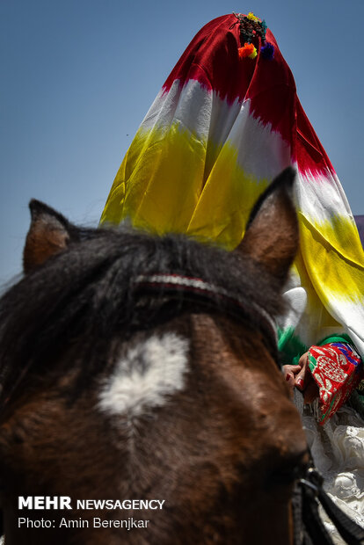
Query: Could you estimate how much farther the beaded ornament on fabric located at (251, 33) is from the camera than the black bridle strap located at (210, 300), in metres? Roughly is fine. Answer in a sentence.
Result: The beaded ornament on fabric located at (251, 33) is more remote from the camera than the black bridle strap located at (210, 300) by 0.8 metres.
Query: Tell me the distance from the viewpoint to the spot at pixel (126, 331). Answer in metres. Roughly is fine. Answer in a sentence.
Result: The spot at pixel (126, 331) appears at a camera distance of 1.0 metres.
Query: Quick one: depth of the spot at pixel (305, 337), in metres? Roughly is fine. Answer in a sentence.
Result: From the viewpoint of this photo, the spot at pixel (305, 337) is 1.5 metres away.
Query: The spot at pixel (273, 434) is less than 2 metres from camera, true?
Result: yes
Query: So how far away from us is the spot at pixel (223, 113) in this picture, in metres? Roughly is fine. Answer in a sentence.
Result: The distance from the camera to the spot at pixel (223, 113) comes out to 1.8 metres.
Query: Could you work out the distance between the black bridle strap located at (210, 300) and the spot at pixel (273, 434), in metres? Roughly is fine. Answer in a sentence.
Result: As the crow flies, the black bridle strap located at (210, 300) to the spot at pixel (273, 434) is 0.2 metres.
